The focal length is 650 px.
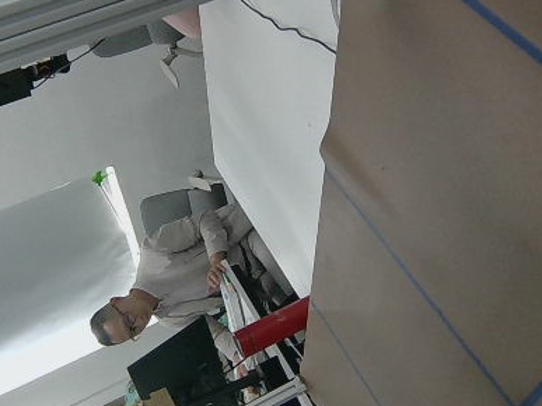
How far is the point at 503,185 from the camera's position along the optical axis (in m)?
0.59

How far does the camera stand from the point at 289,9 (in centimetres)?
107.5

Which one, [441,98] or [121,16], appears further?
[441,98]

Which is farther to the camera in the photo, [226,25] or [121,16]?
[226,25]

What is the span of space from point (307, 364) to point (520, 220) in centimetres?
97.0

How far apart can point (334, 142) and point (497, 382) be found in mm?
354

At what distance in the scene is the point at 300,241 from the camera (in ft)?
4.96

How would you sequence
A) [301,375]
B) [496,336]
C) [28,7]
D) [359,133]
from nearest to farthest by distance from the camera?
1. [28,7]
2. [496,336]
3. [359,133]
4. [301,375]

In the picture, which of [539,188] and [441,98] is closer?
[539,188]

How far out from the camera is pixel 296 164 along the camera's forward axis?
1334mm

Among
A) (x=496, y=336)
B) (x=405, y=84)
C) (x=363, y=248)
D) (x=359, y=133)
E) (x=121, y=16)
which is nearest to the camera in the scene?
(x=121, y=16)

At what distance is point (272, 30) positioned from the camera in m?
1.17

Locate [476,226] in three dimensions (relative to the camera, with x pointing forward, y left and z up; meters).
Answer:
(0.657, -0.205, -0.023)

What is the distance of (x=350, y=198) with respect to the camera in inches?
35.60

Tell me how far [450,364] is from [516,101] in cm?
41.8

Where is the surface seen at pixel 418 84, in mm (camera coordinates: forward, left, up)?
(646, -146, 118)

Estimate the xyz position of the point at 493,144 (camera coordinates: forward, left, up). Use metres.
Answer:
(0.582, -0.197, 0.052)

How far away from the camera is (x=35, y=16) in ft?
1.65

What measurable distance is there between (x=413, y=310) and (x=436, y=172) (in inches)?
9.91

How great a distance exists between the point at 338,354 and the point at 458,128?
718mm

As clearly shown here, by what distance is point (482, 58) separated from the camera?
548mm

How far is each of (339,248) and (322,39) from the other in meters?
0.33

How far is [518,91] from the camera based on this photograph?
20.71 inches
